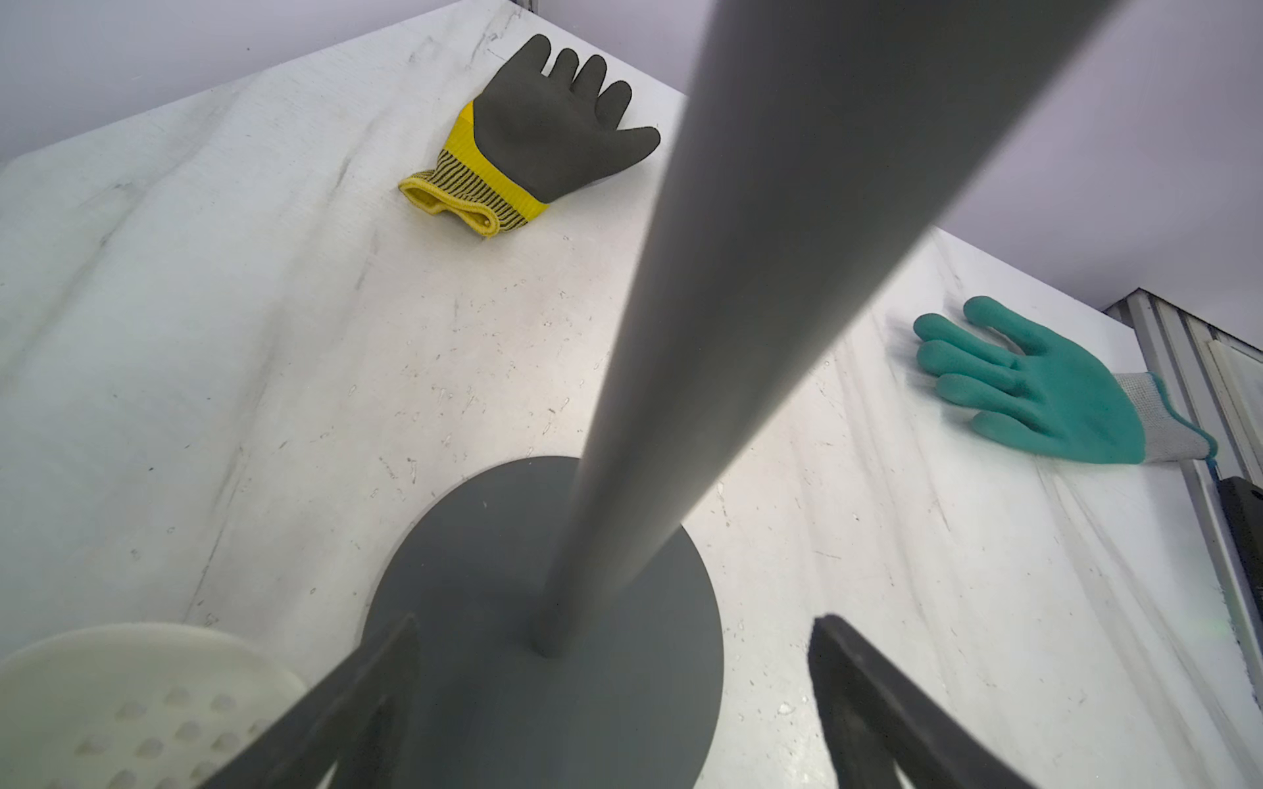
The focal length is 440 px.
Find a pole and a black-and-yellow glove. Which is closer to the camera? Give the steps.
Pole: at (852, 105), depth ≈ 3.2 cm
Black-and-yellow glove: at (537, 138), depth ≈ 30.8 cm
Compare the depths: 3.2 < 30.8
Closer: pole
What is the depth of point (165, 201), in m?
0.244
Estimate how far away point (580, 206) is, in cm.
32.2
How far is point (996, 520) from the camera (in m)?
0.258
